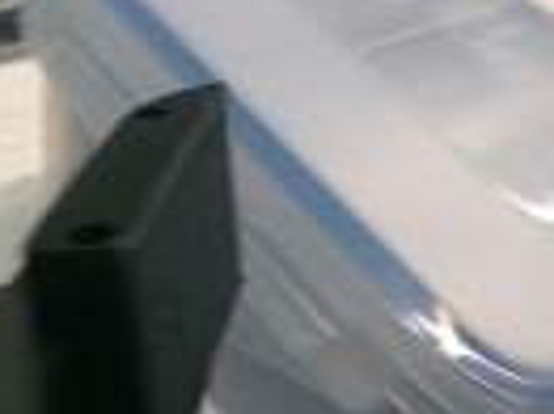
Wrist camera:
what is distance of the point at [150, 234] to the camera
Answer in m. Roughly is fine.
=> 0.08 m
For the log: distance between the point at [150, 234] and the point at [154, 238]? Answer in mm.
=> 1 mm
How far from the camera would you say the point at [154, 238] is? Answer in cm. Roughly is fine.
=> 8 cm
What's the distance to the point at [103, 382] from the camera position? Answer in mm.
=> 84 mm
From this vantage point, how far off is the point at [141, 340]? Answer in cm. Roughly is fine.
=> 8 cm
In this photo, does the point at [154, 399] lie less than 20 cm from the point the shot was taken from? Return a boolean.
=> true
